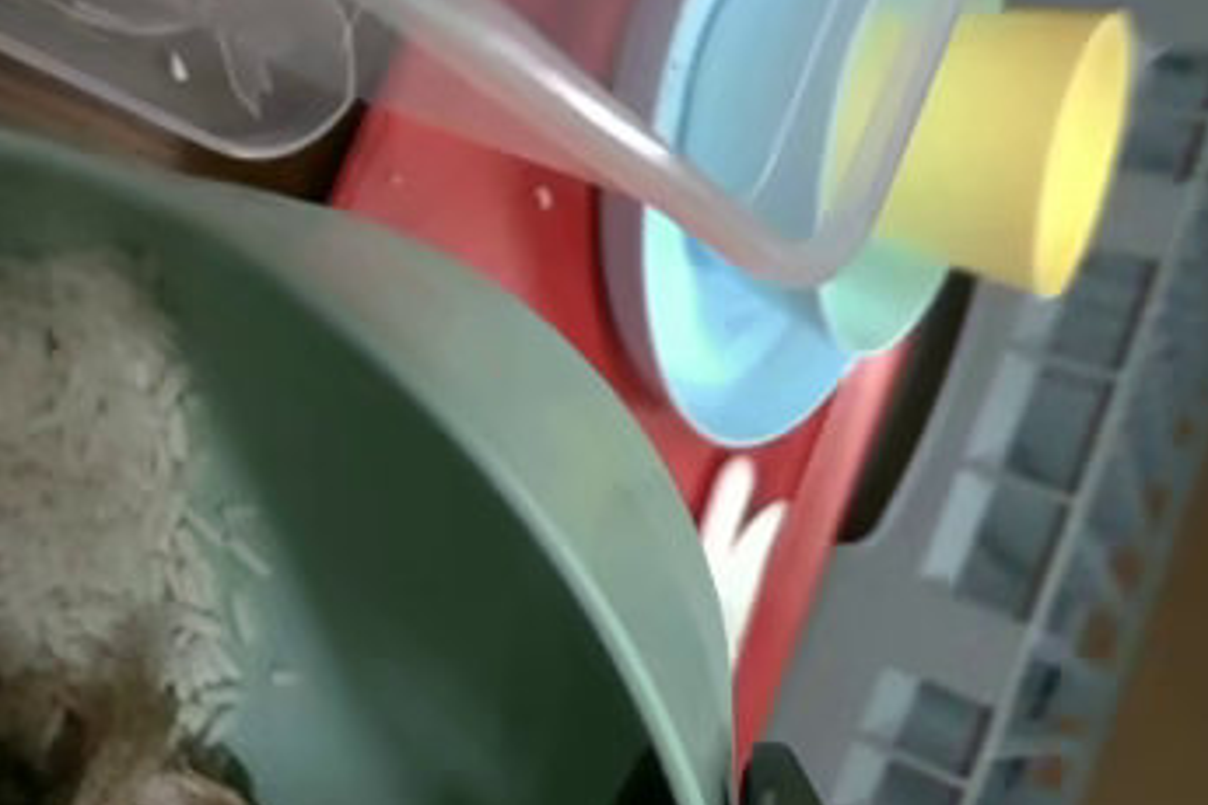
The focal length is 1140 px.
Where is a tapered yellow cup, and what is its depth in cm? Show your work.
Location: (992, 204)
Endpoints: (971, 272), (1057, 13)
Span in pixels = sqrt((1057 - 971)^2 + (272 - 13)^2) = 273 px
Real span ≈ 6.8 cm
Depth = focal length * real span / span in pixels = 1140 * 6.8 / 273 = 28.4 cm
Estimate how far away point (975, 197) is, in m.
0.284
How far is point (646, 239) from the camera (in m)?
0.273
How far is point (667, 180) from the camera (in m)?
0.119
